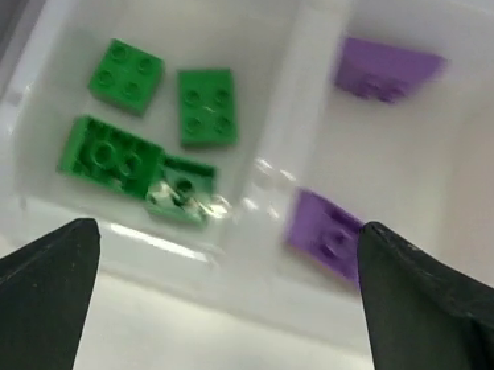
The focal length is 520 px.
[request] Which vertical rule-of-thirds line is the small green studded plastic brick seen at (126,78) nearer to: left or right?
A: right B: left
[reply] B
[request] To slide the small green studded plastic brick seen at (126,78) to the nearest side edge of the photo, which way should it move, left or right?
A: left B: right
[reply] A
